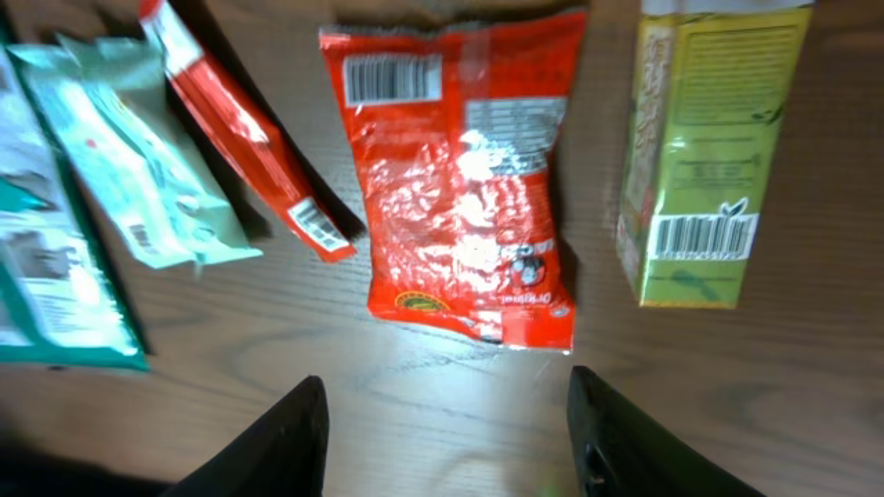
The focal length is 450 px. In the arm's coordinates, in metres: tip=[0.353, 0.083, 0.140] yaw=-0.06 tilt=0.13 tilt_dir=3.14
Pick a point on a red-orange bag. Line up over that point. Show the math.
Red-orange bag: at (452, 97)
Going straight down, the gripper lands at: (472, 214)
Offset right in the image: about -0.010 m
Offset up in the image: about 0.049 m
Image right, in the arm's axes = (cos(yaw), sin(yaw)) = (cos(-0.06), sin(-0.06)) = (0.998, -0.060)
Image up, in the arm's axes = (-sin(yaw), cos(yaw)) = (0.060, 0.998)
Move = offset right * image right + offset up * image up = -0.010 * (0.998, -0.060) + 0.049 * (0.060, 0.998) = (-0.007, 0.050) m
Goal = tip + move = (0.353, 0.083) + (-0.007, 0.050) = (0.346, 0.133) m
Length of the move = sqrt((-0.007)^2 + 0.050^2) = 0.050 m
Lined up already (within 0.02 m)? 0.050 >= 0.02, so no
